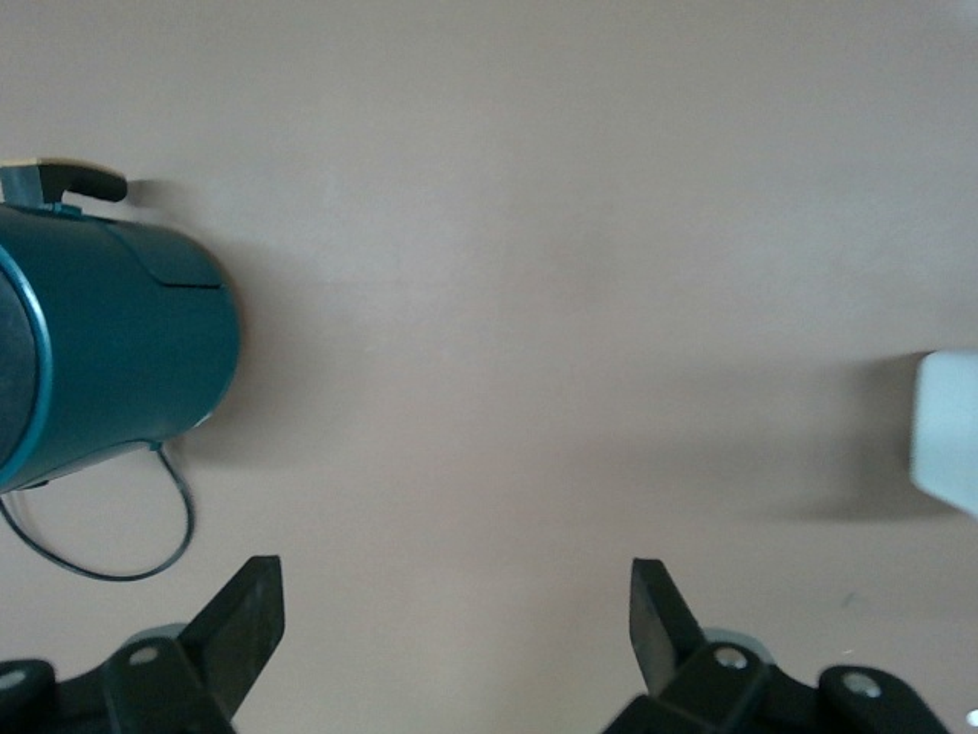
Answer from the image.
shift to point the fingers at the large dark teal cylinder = left by 27.6 centimeters and up by 7.8 centimeters
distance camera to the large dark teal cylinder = 44.9 centimeters
